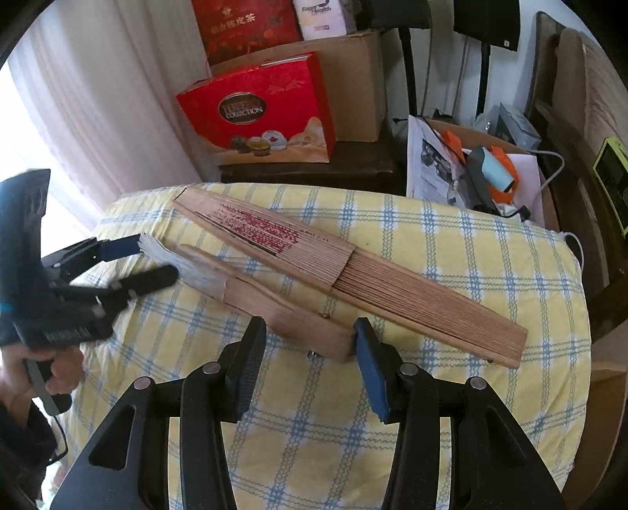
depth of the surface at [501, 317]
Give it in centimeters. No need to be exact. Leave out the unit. 10
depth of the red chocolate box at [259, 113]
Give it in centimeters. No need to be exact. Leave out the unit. 42
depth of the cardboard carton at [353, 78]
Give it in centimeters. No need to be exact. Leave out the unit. 38
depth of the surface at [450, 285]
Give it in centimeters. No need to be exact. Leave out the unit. 13
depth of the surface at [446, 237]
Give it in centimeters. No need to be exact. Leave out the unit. 14
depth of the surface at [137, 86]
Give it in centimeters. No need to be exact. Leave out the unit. 27
